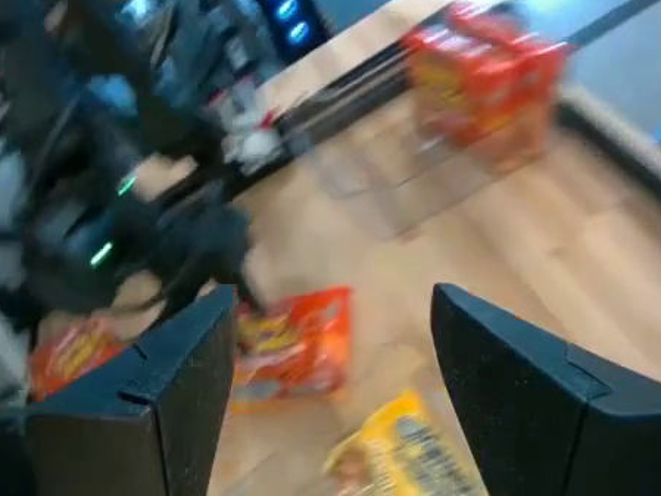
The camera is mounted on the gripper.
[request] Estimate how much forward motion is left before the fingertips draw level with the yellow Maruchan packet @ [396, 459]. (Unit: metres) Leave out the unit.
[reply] 0.193
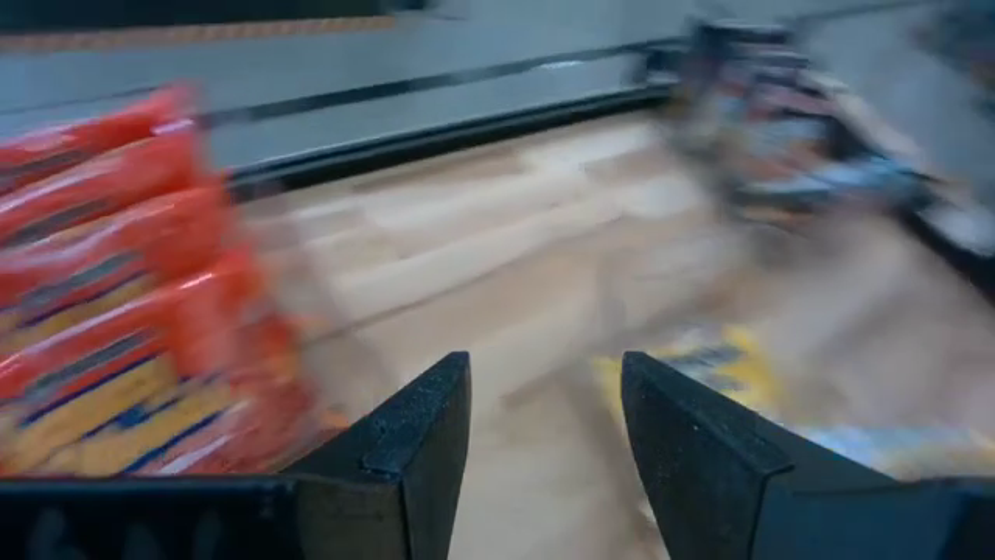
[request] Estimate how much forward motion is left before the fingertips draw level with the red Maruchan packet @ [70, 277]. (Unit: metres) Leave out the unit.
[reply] 0.119
